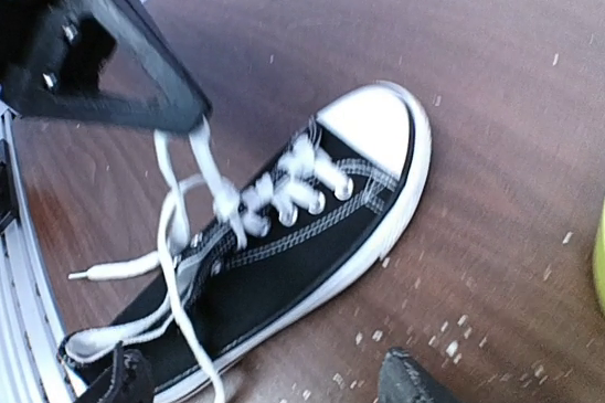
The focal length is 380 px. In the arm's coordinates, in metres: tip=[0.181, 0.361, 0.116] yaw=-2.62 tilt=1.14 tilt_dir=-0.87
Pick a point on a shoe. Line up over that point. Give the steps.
Shoe: at (326, 210)
Going straight down, the gripper lands at: (337, 394)
Offset right in the image ≈ 0.011 m (measured in the arm's xy plane; from this camera angle, the point appears left of the landing spot)
Offset up in the image ≈ 0.091 m
Image right, in the arm's axes = (cos(yaw), sin(yaw)) = (cos(-2.62), sin(-2.62)) = (-0.867, -0.498)
Image up, in the arm's axes = (-sin(yaw), cos(yaw)) = (0.498, -0.867)
Move = offset right · image right + offset up · image up = 0.011 · (-0.867, -0.498) + 0.091 · (0.498, -0.867) = (0.036, -0.084) m
Target = tip + move = (0.181, 0.361) + (0.036, -0.084) = (0.217, 0.277) m
Distance to move = √(0.036² + (-0.084)²) = 0.091 m
Lined up before the move (within 0.02 m)? 0.091 ≥ 0.02, so no
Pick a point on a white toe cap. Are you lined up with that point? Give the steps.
White toe cap: at (368, 117)
Going straight down, the gripper lands at: (337, 394)
Offset right in the image ≈ 0.045 m
Offset up in the image ≈ 0.140 m
Image right, in the arm's axes = (cos(yaw), sin(yaw)) = (cos(-2.62), sin(-2.62)) = (-0.867, -0.498)
Image up, in the arm's axes = (-sin(yaw), cos(yaw)) = (0.498, -0.867)
Move = offset right · image right + offset up · image up = 0.045 · (-0.867, -0.498) + 0.140 · (0.498, -0.867) = (0.031, -0.144) m
Target = tip + move = (0.181, 0.361) + (0.031, -0.144) = (0.212, 0.217) m
Distance to move = √(0.031² + (-0.144)²) = 0.147 m
Lined up (within 0.02 m)? 0.147 ≥ 0.02, so no
